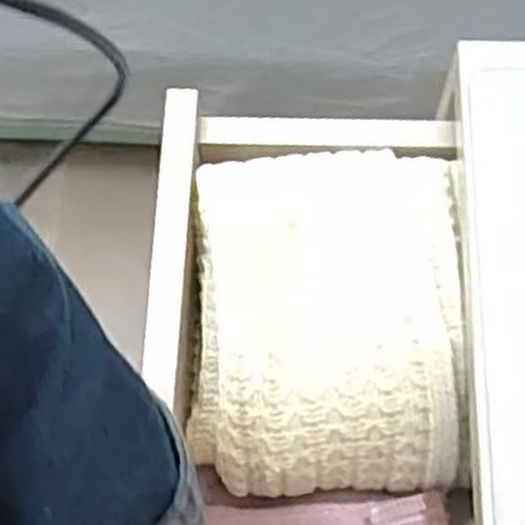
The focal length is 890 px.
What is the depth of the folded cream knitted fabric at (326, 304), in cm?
48.7
